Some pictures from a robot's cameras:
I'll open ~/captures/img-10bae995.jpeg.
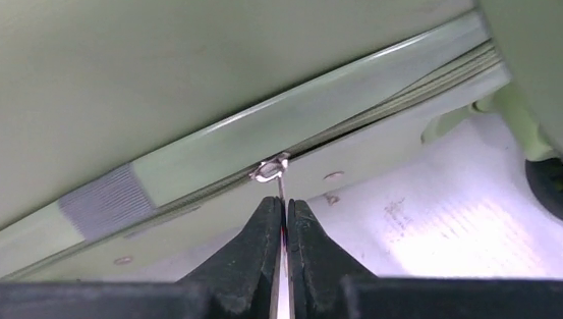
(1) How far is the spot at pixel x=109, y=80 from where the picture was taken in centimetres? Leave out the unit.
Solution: 10.4
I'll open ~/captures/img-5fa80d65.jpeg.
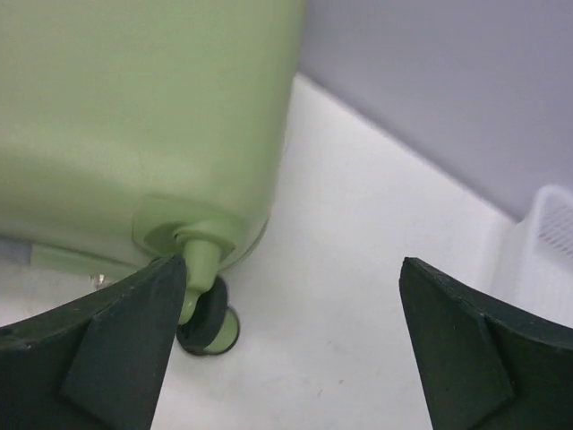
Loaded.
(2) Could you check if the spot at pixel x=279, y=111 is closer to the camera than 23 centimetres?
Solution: no
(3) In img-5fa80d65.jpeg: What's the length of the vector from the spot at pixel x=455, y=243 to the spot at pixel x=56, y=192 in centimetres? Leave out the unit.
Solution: 51.5
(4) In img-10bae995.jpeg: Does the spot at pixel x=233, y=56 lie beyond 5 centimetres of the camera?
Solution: yes
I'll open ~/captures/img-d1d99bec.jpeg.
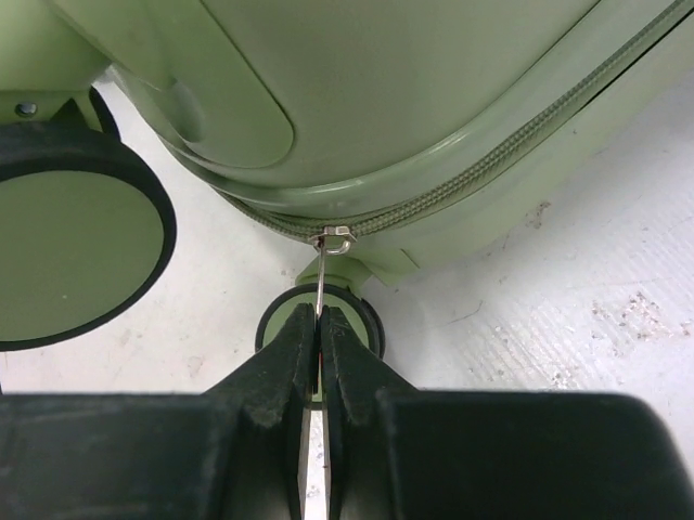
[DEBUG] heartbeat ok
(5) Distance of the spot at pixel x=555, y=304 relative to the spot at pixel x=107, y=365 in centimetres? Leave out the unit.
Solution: 26.7
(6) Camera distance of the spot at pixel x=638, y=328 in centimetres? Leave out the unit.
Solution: 21.1
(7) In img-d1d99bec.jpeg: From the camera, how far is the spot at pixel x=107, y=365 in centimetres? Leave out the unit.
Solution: 29.7
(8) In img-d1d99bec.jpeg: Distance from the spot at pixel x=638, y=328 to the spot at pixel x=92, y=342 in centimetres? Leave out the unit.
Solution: 31.4
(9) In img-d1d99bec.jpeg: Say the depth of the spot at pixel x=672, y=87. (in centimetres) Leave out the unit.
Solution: 23.6
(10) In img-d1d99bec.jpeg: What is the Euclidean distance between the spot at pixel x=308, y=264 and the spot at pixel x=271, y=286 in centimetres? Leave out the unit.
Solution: 2.6
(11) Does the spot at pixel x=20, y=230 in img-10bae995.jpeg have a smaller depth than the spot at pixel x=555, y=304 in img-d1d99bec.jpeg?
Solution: yes
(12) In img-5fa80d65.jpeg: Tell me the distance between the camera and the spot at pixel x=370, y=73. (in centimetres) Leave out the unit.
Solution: 55.6
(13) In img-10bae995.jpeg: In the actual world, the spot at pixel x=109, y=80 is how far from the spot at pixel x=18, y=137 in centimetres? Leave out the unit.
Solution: 3.1
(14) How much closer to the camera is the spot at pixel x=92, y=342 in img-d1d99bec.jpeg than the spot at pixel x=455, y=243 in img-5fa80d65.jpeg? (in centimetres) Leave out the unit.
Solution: 26.5
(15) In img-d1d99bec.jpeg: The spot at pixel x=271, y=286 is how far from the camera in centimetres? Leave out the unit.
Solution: 27.5
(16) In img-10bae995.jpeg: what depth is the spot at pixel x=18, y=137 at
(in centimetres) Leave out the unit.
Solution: 11.4
